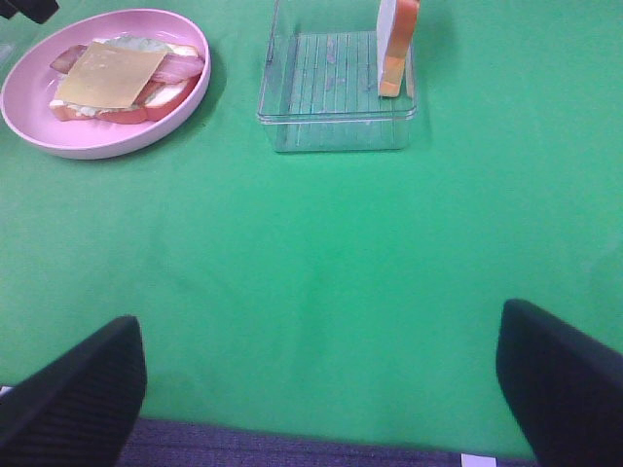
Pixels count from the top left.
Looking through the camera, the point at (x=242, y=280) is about 36.4 cm away.
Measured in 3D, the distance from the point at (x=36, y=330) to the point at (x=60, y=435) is 31.9 cm.
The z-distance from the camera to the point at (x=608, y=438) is 8.0 cm.
